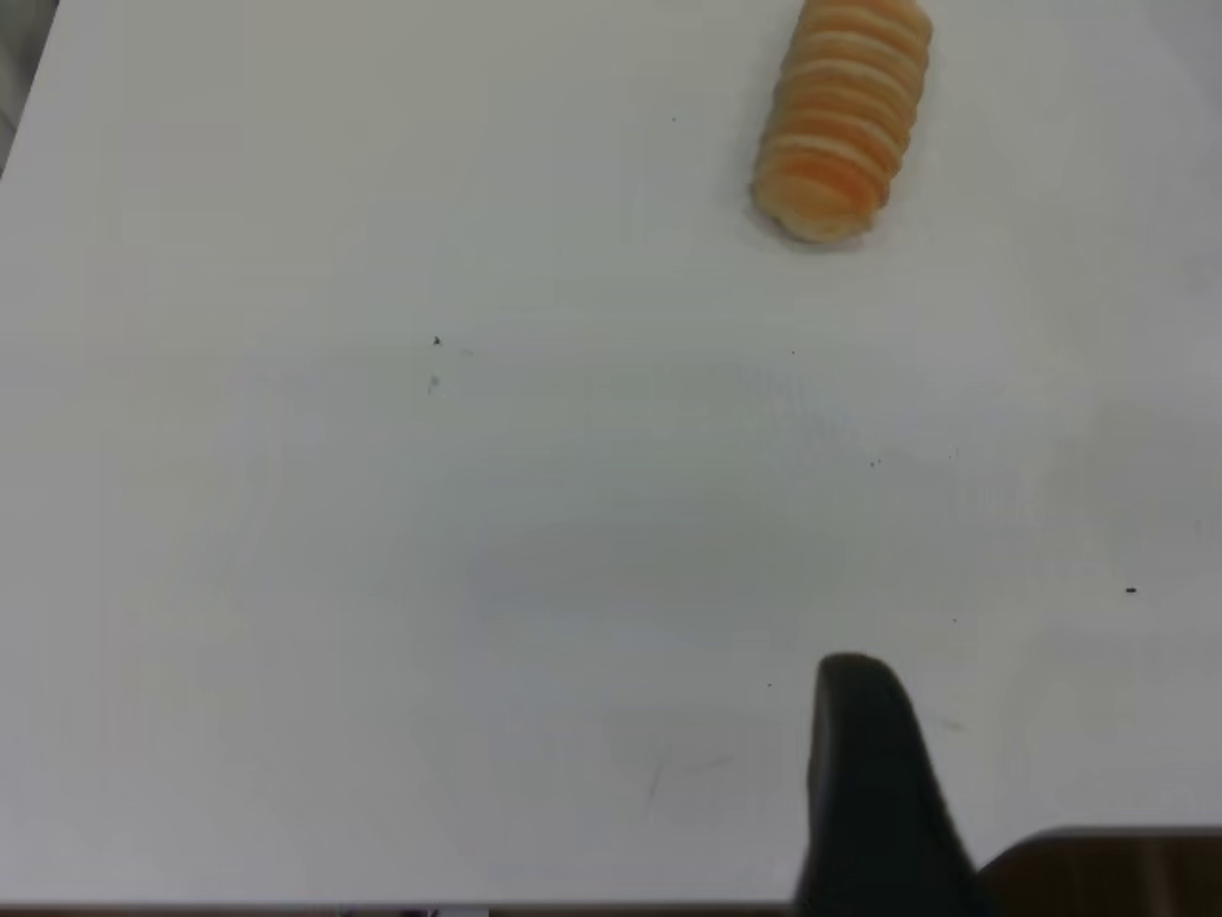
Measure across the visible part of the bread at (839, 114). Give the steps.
Real size ≈ 6.1 cm
Edges: (776, 97), (908, 134)
Apparent size = √((908 − 776)² + (134 − 97)²) = 137 px
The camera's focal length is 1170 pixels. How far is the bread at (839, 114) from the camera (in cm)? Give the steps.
Depth = focal length × real size / apparent size = 1170 × 6.1 / 137 = 52.1 cm
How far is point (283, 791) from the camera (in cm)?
42.5
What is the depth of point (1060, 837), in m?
0.41
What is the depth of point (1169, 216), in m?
0.54
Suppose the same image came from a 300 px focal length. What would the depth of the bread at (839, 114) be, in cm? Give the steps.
Depth = focal length × real size / apparent size = 300 × 6.1 / 137 = 13.4 cm
